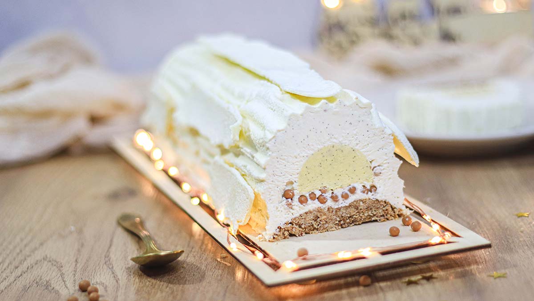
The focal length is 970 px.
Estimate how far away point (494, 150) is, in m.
0.779
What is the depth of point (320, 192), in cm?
62.2
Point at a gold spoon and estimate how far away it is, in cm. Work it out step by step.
Pixel: (149, 242)
Edges: (121, 214), (165, 264)
Size in the image = sqrt((165 - 121)^2 + (264 - 214)^2) = 67 px
Real size: about 4.2 cm
Depth = focal length * real size / size in the image = 970 * 4.2 / 67 = 60.8 cm
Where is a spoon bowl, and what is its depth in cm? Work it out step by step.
Pixel: (157, 258)
Edges: (130, 260), (183, 253)
Size in the image = sqrt((183 - 130)^2 + (260 - 253)^2) = 53 px
Real size: about 3.3 cm
Depth = focal length * real size / size in the image = 970 * 3.3 / 53 = 60.4 cm
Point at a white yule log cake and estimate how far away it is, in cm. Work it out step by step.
Pixel: (275, 140)
Edges: (155, 77), (406, 210)
Size in the image = sqrt((406 - 155)^2 + (210 - 77)^2) = 284 px
Real size: about 18.3 cm
Depth = focal length * real size / size in the image = 970 * 18.3 / 284 = 62.5 cm
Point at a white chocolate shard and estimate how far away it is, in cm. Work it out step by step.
Pixel: (272, 65)
Edges: (200, 39), (336, 93)
Size in the image = sqrt((336 - 200)^2 + (93 - 39)^2) = 146 px
Real size: about 10.4 cm
Depth = focal length * real size / size in the image = 970 * 10.4 / 146 = 69.1 cm
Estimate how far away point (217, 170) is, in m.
0.669
